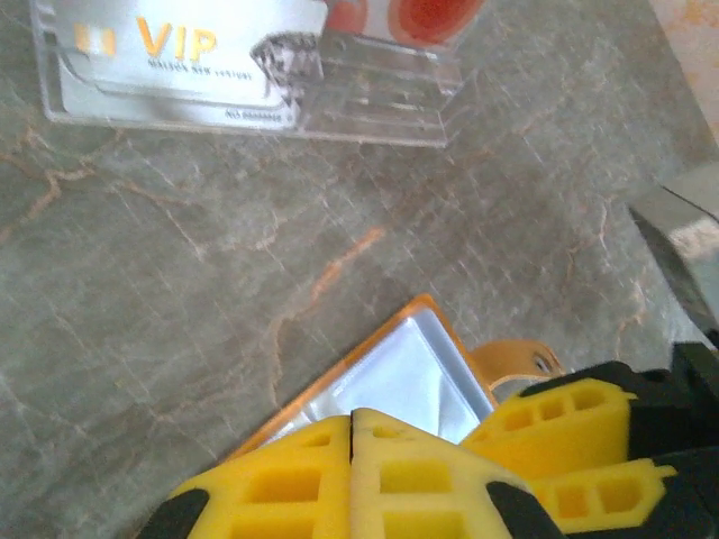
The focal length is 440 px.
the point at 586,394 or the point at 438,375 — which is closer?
the point at 586,394

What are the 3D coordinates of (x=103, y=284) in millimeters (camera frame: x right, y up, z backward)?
(-86, -5, -150)

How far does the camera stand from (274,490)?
6.8cm

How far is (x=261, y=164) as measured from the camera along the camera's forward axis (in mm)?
195

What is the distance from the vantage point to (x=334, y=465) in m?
0.07

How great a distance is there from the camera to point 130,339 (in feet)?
0.49

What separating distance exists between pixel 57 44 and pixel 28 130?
0.104 ft

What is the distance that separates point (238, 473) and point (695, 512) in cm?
10.1

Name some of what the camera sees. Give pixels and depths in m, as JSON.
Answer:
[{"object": "silver VIP card", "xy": [180, 61], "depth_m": 0.160}]

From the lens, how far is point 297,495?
66mm

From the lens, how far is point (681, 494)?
4.04 inches

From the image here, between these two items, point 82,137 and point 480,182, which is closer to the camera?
point 82,137

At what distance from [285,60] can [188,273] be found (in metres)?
0.09

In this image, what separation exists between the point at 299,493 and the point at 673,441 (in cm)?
12.6

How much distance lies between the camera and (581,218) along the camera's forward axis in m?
0.32

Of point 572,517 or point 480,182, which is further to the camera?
point 480,182

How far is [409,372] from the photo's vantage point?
0.647 ft

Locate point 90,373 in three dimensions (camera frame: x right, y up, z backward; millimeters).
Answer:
(-85, -33, -141)
